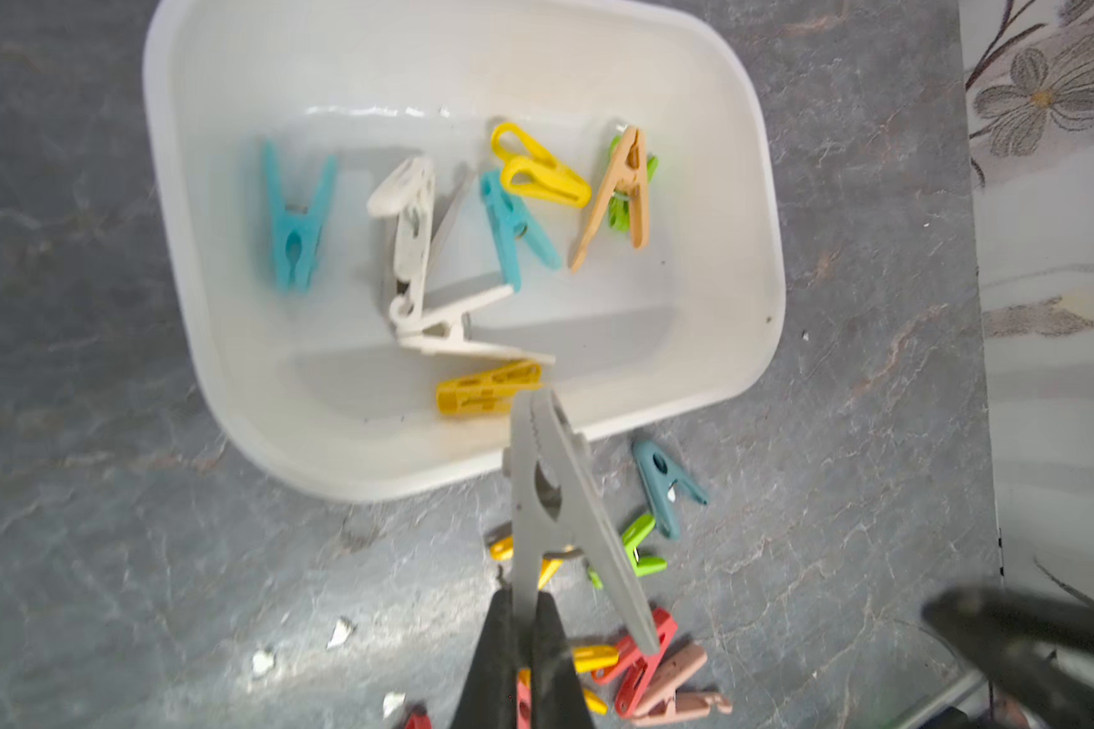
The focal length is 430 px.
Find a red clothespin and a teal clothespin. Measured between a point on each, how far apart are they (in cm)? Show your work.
Red clothespin: at (631, 685), depth ~ 24.1 cm
Teal clothespin: at (297, 228), depth ~ 16.9 cm
Offset across the image ~ 26.8 cm
Depth offset = 24.1 - 16.9 = 7.2 cm
Straight-line distance = sqrt(offset across the image**2 + depth offset**2) = sqrt(26.8**2 + 7.2**2) = 27.8 cm
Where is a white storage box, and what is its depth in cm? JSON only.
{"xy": [373, 78], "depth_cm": 17.6}
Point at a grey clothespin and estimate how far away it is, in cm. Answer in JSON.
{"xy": [541, 529], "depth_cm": 8.1}
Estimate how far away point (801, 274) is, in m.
0.317
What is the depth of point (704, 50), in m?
0.196
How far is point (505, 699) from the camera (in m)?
0.064
